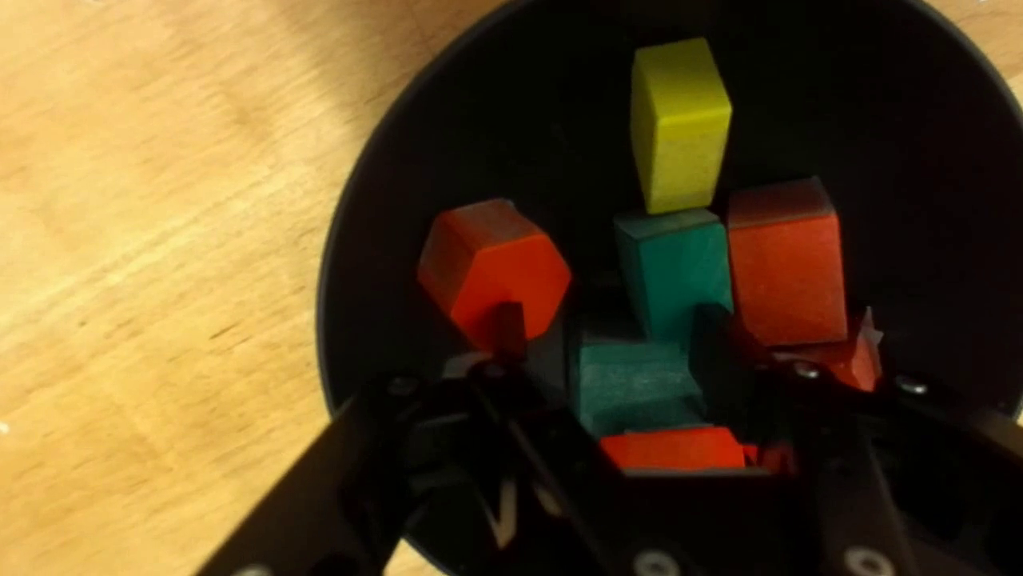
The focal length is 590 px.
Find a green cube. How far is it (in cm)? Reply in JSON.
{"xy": [673, 245], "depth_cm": 15.9}
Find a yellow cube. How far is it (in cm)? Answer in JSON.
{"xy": [680, 97], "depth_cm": 14.3}
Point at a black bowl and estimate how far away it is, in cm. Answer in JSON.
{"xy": [875, 106], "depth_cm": 15.4}
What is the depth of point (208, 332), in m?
0.205
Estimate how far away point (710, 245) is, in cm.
15.8
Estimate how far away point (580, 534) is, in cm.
7.4
